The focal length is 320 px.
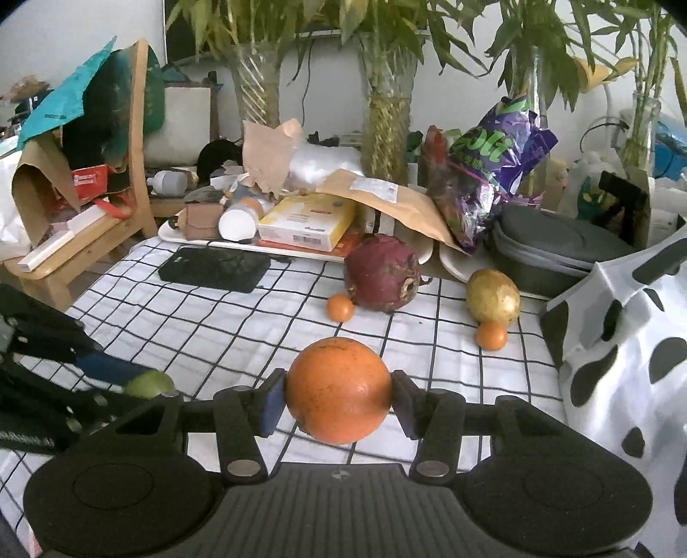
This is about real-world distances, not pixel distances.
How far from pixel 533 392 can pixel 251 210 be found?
0.400m

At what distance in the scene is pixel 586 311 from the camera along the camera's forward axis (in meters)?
0.252

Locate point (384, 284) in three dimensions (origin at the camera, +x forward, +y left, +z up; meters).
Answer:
(0.292, -0.040, 0.014)

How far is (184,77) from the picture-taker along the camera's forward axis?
0.777 m

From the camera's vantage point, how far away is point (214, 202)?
422mm

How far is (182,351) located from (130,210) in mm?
676

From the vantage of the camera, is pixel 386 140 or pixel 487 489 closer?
pixel 487 489

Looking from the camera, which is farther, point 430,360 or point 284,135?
point 284,135

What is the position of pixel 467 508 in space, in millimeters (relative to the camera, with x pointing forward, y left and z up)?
(44, -22, -36)

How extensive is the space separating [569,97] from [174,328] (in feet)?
2.062

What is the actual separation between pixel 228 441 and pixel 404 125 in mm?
479

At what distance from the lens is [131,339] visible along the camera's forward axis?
0.979 feet

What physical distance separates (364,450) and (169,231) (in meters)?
0.451

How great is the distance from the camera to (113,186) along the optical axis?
2.260 ft

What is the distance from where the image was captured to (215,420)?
0.246 feet

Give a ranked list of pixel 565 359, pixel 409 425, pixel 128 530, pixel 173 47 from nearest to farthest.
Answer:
pixel 128 530 < pixel 409 425 < pixel 565 359 < pixel 173 47

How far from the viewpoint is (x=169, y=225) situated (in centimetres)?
48.3

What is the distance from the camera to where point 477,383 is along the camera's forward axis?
253mm

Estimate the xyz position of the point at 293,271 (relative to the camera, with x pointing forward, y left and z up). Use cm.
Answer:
(39.0, 5.7, 3.4)

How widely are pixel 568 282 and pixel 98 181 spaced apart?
102.4 cm

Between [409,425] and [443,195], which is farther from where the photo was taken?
[443,195]

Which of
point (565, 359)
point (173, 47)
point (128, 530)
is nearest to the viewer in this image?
point (128, 530)

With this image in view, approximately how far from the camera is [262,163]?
432mm
